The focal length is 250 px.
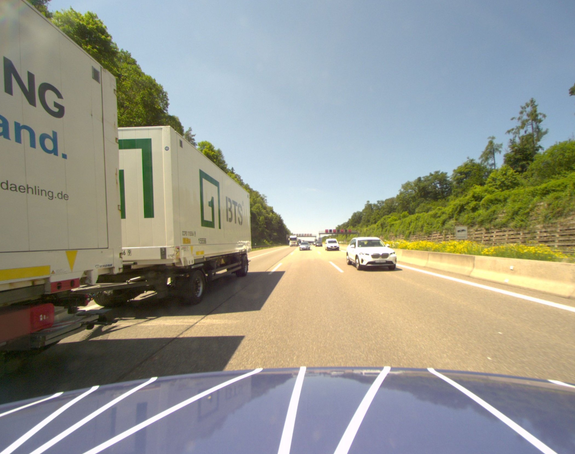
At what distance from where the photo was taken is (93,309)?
3370 millimetres

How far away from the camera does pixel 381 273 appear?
451 inches

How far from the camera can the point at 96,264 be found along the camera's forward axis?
3.41 metres

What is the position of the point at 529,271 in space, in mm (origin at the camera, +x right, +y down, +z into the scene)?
(6781, 1243, 6446)

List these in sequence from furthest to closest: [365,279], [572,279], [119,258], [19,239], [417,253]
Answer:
[417,253] > [365,279] > [572,279] > [119,258] > [19,239]

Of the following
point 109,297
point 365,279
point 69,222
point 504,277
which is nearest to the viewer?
point 69,222

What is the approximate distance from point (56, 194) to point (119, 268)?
126cm

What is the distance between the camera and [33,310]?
8.79 feet

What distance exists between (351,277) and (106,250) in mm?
9015

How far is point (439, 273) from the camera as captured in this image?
1072cm

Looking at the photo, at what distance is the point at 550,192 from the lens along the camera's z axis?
29689 millimetres

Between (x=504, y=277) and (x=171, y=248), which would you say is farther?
(x=504, y=277)

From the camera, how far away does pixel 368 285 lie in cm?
872

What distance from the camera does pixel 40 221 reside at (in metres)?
2.78

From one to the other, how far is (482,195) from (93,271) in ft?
174

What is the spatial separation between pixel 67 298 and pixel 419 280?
10.0 m

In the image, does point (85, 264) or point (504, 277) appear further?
point (504, 277)

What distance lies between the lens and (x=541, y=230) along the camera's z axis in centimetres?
2891

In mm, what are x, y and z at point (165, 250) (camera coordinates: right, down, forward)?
(-2513, 514, 5341)

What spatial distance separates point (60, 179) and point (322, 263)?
1574 cm

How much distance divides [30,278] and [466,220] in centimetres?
5490

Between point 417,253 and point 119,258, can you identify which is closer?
point 119,258

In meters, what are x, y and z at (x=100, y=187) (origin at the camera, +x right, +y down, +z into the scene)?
(-2.50, -0.52, 3.58)
